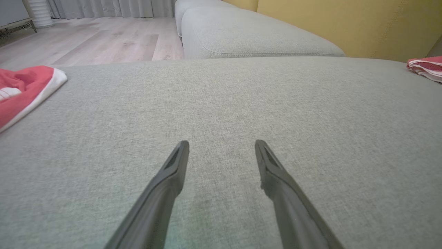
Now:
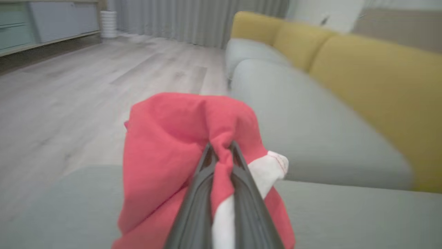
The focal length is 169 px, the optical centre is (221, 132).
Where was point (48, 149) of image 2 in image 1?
out of view
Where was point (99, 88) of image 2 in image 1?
hidden
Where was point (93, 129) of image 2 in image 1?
hidden
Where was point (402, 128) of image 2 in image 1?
[336, 23]
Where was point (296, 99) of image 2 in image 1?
[236, 20]
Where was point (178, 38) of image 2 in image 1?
[123, 15]
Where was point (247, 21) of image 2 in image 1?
out of view
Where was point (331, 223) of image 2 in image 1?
[247, 60]
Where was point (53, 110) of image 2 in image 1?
out of view
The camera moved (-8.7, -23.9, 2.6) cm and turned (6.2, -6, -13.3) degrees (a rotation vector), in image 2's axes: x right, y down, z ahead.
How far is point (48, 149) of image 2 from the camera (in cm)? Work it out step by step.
Match in image 1: out of view, so can't triangulate
Estimated depth: about 74.9 cm
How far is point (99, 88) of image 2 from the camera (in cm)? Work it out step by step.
Match in image 1: hidden, so can't triangulate
Estimated depth: about 126.9 cm
